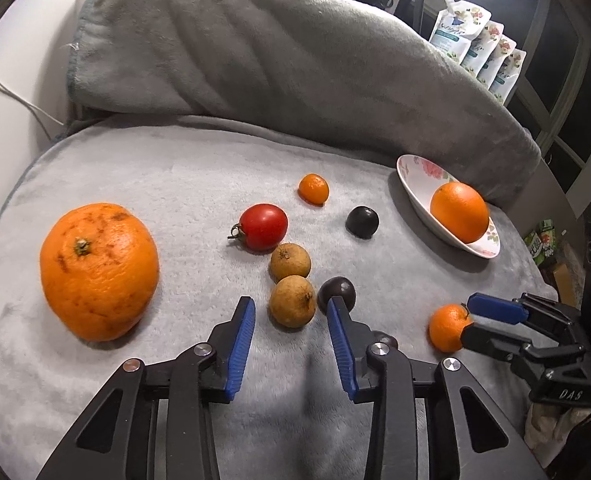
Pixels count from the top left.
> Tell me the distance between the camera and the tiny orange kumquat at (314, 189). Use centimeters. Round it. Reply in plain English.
Relative to the camera, the tiny orange kumquat at (314, 189) sits at a depth of 21 centimetres.
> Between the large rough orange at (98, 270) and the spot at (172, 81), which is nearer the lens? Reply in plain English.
Of the spot at (172, 81) and the large rough orange at (98, 270), the shallower in depth is the large rough orange at (98, 270).
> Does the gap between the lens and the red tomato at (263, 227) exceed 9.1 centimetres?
Yep
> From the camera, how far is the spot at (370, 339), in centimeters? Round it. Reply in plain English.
The spot at (370, 339) lies at roughly 8 centimetres from the camera.
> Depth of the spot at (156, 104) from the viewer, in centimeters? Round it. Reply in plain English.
The depth of the spot at (156, 104) is 22 centimetres.
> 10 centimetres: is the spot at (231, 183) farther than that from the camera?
Yep
